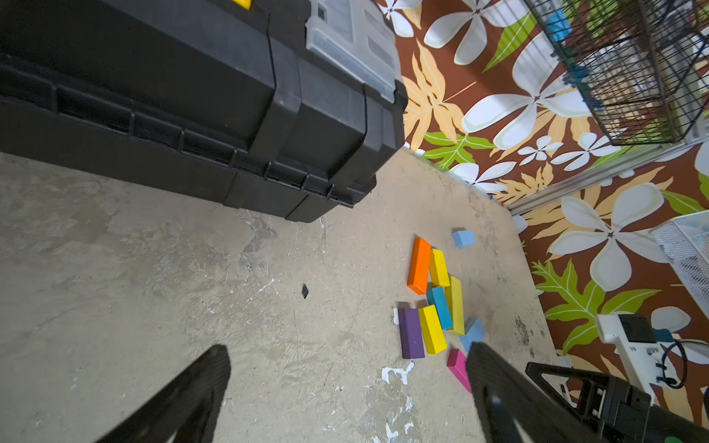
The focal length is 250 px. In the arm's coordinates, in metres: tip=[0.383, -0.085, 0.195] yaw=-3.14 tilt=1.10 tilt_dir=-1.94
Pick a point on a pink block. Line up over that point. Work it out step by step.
Pink block: at (456, 359)
Spot straight below the gripper: (234, 364)
Offset right in the picture: about 0.317 m
Offset up in the picture: about 0.007 m
Picture right, in the arm's axes = (cos(yaw), sin(yaw)) = (cos(-3.14), sin(-3.14)) = (-1.000, -0.002)
Picture up, in the arm's axes = (-sin(yaw), cos(yaw)) = (0.002, -1.000)
Move = offset right * picture right + offset up * picture up = 0.317 * (-1.000, -0.002) + 0.007 * (0.002, -1.000) = (-0.317, -0.008) m
Goal = tip + move = (0.383, -0.085) + (-0.317, -0.008) = (0.066, -0.093) m
Distance to move = sqrt((-0.317)^2 + (-0.008)^2) = 0.317 m
Lined up already (within 0.02 m)? 0.317 >= 0.02, so no
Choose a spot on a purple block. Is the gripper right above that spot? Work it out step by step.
Purple block: at (410, 320)
Spot straight below the gripper: (234, 364)
Offset right in the picture: about 0.220 m
Offset up in the picture: about 0.051 m
Picture right, in the arm's axes = (cos(yaw), sin(yaw)) = (cos(-3.14), sin(-3.14)) = (-1.000, -0.002)
Picture up, in the arm's axes = (-sin(yaw), cos(yaw)) = (0.002, -1.000)
Move = offset right * picture right + offset up * picture up = 0.220 * (-1.000, -0.002) + 0.051 * (0.002, -1.000) = (-0.220, -0.051) m
Goal = tip + move = (0.383, -0.085) + (-0.220, -0.051) = (0.163, -0.136) m
Distance to move = sqrt((-0.220)^2 + (-0.051)^2) = 0.226 m
Lined up (within 0.02 m)? 0.226 >= 0.02, so no
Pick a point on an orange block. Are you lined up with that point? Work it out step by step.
Orange block: at (422, 248)
Spot straight below the gripper: (234, 364)
Offset right in the picture: about 0.267 m
Offset up in the picture: about 0.166 m
Picture right, in the arm's axes = (cos(yaw), sin(yaw)) = (cos(-3.14), sin(-3.14)) = (-1.000, -0.002)
Picture up, in the arm's axes = (-sin(yaw), cos(yaw)) = (0.002, -1.000)
Move = offset right * picture right + offset up * picture up = 0.267 * (-1.000, -0.002) + 0.166 * (0.002, -1.000) = (-0.267, -0.167) m
Goal = tip + move = (0.383, -0.085) + (-0.267, -0.167) = (0.116, -0.252) m
Distance to move = sqrt((-0.267)^2 + (-0.167)^2) = 0.315 m
Lined up (within 0.02 m)? 0.315 >= 0.02, so no
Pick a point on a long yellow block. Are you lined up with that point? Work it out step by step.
Long yellow block: at (439, 270)
Spot straight below the gripper: (234, 364)
Offset right in the picture: about 0.306 m
Offset up in the picture: about 0.136 m
Picture right, in the arm's axes = (cos(yaw), sin(yaw)) = (cos(-3.14), sin(-3.14)) = (-1.000, -0.002)
Picture up, in the arm's axes = (-sin(yaw), cos(yaw)) = (0.002, -1.000)
Move = offset right * picture right + offset up * picture up = 0.306 * (-1.000, -0.002) + 0.136 * (0.002, -1.000) = (-0.306, -0.137) m
Goal = tip + move = (0.383, -0.085) + (-0.306, -0.137) = (0.077, -0.222) m
Distance to move = sqrt((-0.306)^2 + (-0.137)^2) = 0.335 m
Lined up (within 0.02 m)? 0.335 >= 0.02, so no
